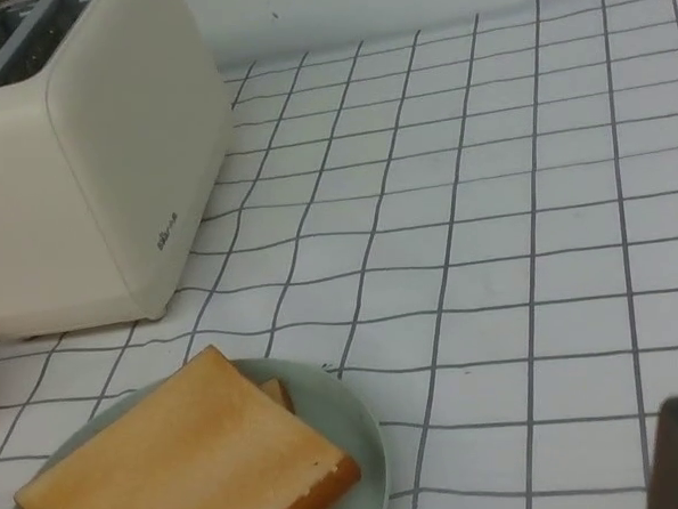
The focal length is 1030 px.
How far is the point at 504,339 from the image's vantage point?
20.50 inches

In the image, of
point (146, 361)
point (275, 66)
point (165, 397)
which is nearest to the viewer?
point (165, 397)

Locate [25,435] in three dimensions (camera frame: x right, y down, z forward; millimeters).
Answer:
(-173, 99, 571)

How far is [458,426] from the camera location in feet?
1.58

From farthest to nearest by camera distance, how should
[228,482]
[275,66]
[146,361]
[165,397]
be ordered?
[275,66]
[146,361]
[165,397]
[228,482]

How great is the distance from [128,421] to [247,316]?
0.402ft

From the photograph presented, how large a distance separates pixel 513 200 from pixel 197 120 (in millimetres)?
210

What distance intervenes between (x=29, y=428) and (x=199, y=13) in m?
0.41

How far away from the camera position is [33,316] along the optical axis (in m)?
0.59

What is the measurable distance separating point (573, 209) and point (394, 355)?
139 millimetres

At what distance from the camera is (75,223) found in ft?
1.76

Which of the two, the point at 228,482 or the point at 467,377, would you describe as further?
the point at 467,377

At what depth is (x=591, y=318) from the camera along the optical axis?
1.682 ft

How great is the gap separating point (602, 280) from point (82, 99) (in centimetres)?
28.1

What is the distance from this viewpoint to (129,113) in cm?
57.0

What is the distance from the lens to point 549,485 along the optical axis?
0.44 m

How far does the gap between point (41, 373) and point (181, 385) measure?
5.79 inches

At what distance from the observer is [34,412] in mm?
584

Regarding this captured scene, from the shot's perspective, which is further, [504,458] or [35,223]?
[35,223]

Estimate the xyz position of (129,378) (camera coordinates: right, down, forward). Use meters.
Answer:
(-0.119, 0.070, 0.585)

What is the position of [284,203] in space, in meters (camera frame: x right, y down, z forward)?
(-0.036, -0.034, 0.684)

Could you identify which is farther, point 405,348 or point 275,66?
point 275,66

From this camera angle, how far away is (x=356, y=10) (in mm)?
825
